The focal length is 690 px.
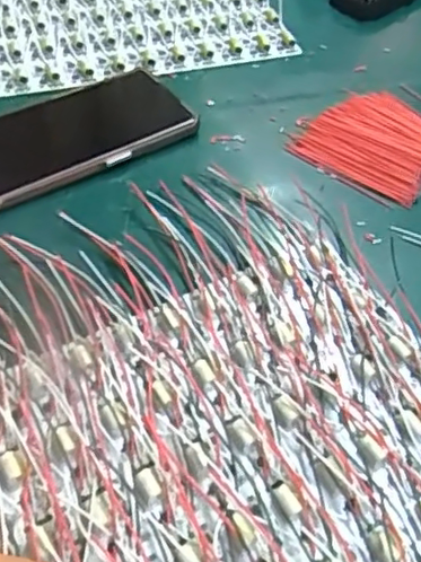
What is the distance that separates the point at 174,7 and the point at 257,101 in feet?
0.450

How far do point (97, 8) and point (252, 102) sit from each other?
16.5cm

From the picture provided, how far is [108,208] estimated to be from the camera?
408mm

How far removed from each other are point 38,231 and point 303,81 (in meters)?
0.228

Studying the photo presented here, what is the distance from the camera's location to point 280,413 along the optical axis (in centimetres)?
31.7

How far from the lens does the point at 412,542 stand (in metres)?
0.282

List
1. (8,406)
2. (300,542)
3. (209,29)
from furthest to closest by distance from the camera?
(209,29) → (8,406) → (300,542)

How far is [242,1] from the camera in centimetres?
56.1

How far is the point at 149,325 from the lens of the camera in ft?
1.144

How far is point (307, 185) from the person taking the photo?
42.3cm

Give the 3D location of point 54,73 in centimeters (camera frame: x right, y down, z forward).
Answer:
(-11.0, -14.7, 49.2)

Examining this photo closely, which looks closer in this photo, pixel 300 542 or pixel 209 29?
pixel 300 542

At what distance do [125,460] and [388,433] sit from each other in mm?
115

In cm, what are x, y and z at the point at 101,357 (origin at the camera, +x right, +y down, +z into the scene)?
(-5.1, 3.5, 33.7)

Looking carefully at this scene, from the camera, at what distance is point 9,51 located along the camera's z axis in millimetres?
510

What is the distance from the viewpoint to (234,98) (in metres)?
0.484

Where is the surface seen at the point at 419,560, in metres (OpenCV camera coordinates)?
(0.083, 0.110, 0.279)

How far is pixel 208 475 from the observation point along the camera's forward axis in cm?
30.1

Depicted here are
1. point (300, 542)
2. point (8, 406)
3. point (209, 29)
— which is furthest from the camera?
point (209, 29)

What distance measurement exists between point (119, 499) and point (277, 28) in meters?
0.387

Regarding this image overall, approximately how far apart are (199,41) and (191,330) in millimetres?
274

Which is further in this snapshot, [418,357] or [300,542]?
[418,357]
